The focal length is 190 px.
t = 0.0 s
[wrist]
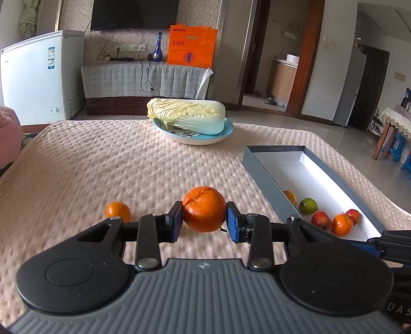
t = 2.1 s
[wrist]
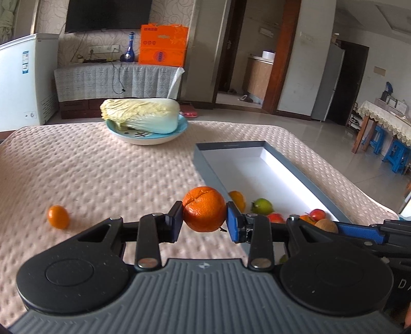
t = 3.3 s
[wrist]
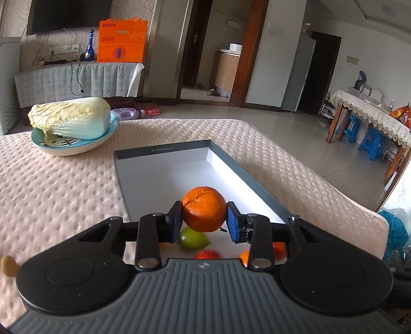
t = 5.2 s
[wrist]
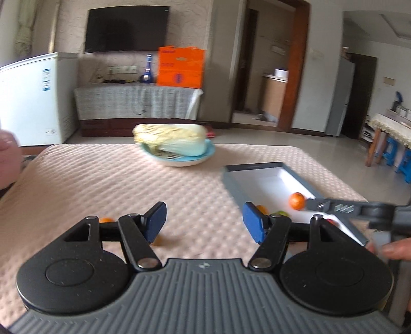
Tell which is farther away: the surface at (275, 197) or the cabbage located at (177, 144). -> the cabbage located at (177, 144)
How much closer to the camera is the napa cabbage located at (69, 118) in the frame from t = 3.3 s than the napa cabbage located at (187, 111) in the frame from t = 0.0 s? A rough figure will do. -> 6 inches
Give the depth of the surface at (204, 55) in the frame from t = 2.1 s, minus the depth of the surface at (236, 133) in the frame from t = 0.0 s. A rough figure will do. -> 54 inches
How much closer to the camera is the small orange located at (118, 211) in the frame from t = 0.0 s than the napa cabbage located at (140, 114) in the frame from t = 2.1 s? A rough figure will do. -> 7 inches
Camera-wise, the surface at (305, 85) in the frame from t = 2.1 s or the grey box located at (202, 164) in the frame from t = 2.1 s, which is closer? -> the grey box located at (202, 164) in the frame from t = 2.1 s
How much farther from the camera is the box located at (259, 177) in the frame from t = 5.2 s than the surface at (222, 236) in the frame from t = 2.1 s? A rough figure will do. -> 8 inches
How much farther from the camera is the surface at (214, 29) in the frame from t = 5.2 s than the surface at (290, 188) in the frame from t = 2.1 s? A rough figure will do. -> 57 inches
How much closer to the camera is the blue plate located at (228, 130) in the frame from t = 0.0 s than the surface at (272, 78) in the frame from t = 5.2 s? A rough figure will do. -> 101 inches
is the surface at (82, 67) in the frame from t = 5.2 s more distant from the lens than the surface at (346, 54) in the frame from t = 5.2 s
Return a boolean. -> false
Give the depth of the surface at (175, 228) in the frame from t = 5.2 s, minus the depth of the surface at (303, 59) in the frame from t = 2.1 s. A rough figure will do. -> -76 inches
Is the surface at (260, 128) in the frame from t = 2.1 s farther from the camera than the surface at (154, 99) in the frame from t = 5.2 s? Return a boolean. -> false
